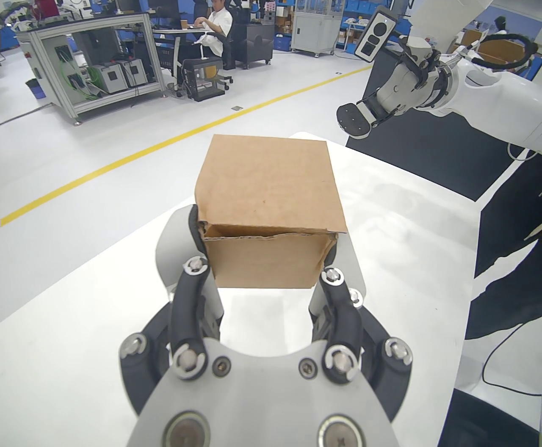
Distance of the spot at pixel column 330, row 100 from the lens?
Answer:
Depth: 2.95 metres.
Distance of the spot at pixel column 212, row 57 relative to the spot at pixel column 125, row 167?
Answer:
Just about 2.10 metres.
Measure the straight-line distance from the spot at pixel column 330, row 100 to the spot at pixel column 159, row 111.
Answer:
Roughly 2.39 metres in a straight line.
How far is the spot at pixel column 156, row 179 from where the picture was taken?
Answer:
The spot at pixel column 156, row 179 sits about 1.58 metres away.
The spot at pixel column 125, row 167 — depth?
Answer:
Its depth is about 1.68 metres.
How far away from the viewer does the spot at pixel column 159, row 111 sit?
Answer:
About 2.43 metres from the camera.
